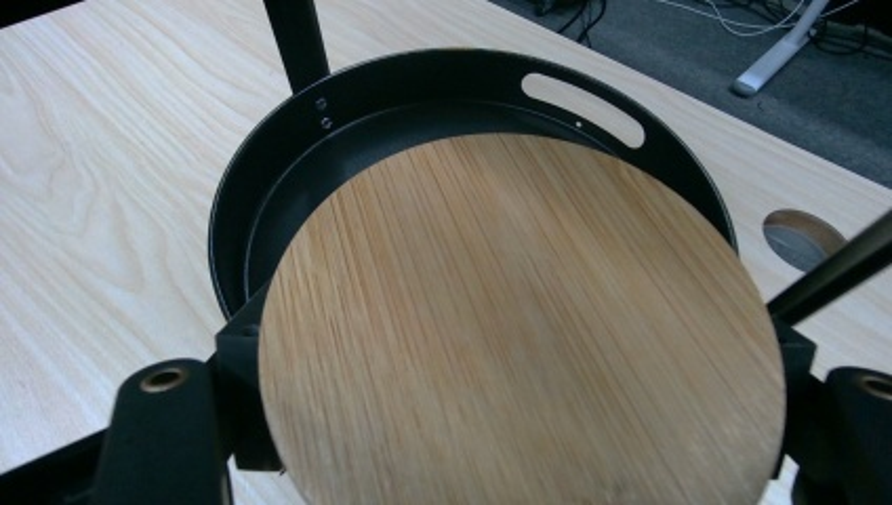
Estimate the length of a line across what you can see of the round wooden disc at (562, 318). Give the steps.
Actual size ≈ 7.7 cm
Endpoints: (263, 320), (766, 317)
Size in pixels = √((766 - 263)² + (320 - 317)²) = 503 px
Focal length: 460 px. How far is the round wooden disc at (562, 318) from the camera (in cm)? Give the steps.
Distance = focal length · actual size / size in pixels = 460 · 7.7 / 503 = 7.0 cm
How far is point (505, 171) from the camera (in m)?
0.084
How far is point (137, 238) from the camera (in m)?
0.248
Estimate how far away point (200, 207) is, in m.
0.262
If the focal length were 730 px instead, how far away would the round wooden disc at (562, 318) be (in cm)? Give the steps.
Distance = focal length · actual size / size in pixels = 730 · 7.7 / 503 = 11.2 cm
